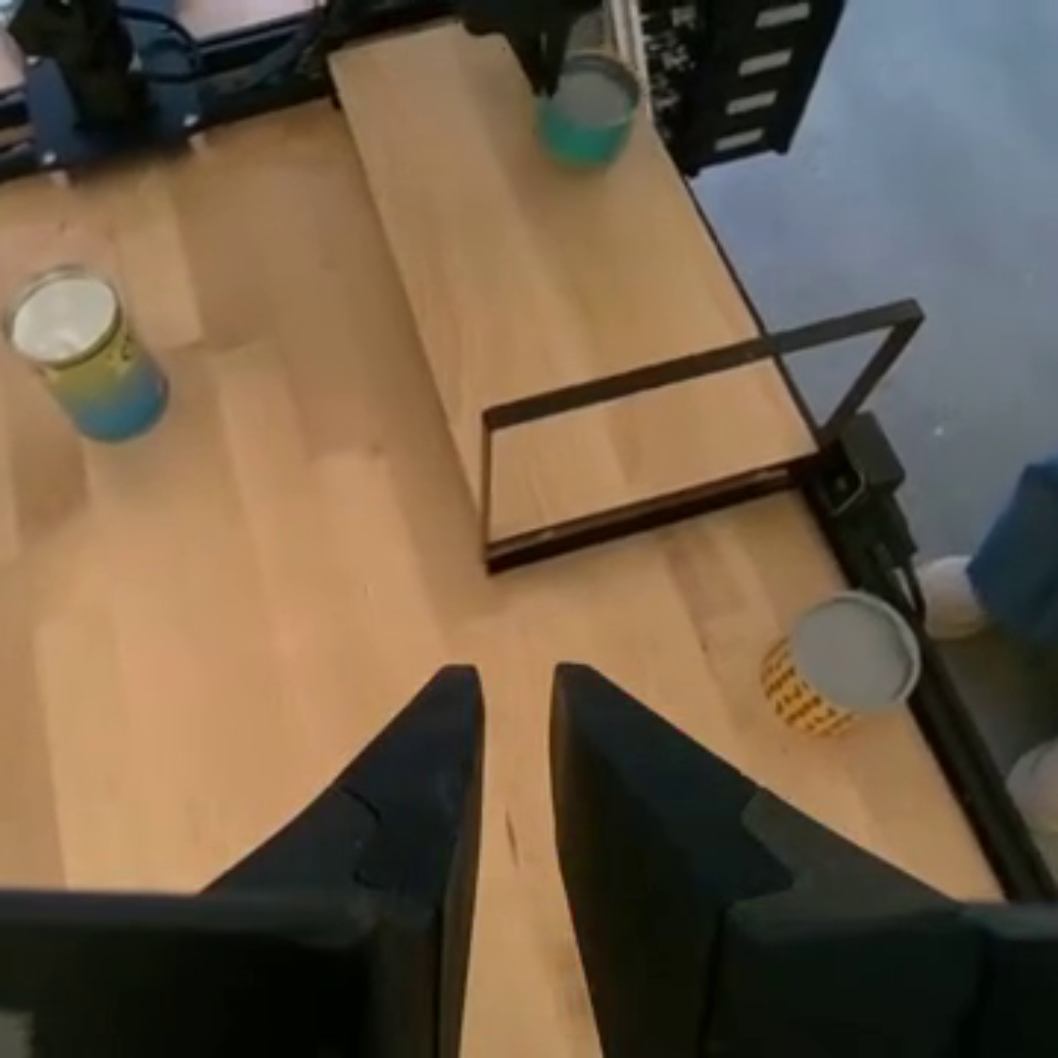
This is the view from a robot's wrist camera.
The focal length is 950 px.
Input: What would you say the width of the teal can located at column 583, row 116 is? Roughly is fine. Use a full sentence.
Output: To grasp the teal can located at column 583, row 116, the gripper must open about 5 centimetres.
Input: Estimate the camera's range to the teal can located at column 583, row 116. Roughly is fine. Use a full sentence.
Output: The teal can located at column 583, row 116 appears at a camera distance of 60 centimetres.
